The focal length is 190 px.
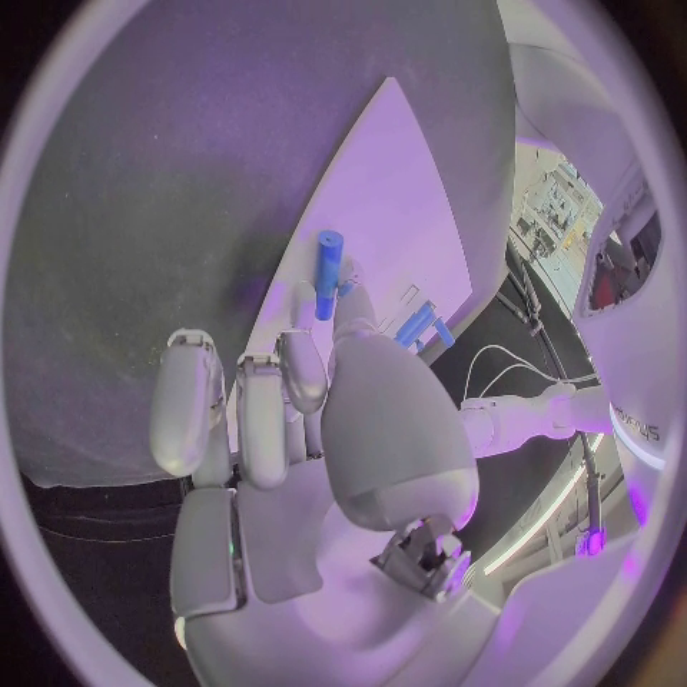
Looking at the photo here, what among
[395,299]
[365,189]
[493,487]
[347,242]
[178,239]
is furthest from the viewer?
[493,487]

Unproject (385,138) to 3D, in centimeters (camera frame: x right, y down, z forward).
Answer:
(2.6, -8.6, 7.8)

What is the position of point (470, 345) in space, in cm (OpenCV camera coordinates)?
(54.8, 0.9, 68.4)

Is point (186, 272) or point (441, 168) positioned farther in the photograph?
point (441, 168)

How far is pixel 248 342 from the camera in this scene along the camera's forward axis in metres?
0.14

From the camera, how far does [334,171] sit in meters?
0.08

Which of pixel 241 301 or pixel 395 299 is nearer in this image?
pixel 241 301

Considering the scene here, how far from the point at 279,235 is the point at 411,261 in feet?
0.39

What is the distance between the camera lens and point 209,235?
76 mm

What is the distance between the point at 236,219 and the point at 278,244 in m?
0.03

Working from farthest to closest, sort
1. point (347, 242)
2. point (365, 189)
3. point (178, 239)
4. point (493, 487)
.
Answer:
point (493, 487), point (347, 242), point (365, 189), point (178, 239)

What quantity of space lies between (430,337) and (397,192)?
303 mm

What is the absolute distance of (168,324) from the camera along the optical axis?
0.09m

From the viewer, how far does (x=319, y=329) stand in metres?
0.17

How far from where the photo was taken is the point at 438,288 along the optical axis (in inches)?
9.29

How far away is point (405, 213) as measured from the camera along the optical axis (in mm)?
121

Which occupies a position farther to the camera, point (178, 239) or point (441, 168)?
point (441, 168)

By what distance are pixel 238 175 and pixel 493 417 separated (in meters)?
0.51

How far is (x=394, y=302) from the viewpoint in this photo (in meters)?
0.18

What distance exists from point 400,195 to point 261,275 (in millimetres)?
97

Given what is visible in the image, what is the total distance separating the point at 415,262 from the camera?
0.17m

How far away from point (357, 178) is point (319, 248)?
0.123 feet

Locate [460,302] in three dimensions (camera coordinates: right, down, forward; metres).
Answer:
(0.250, -0.065, 0.341)
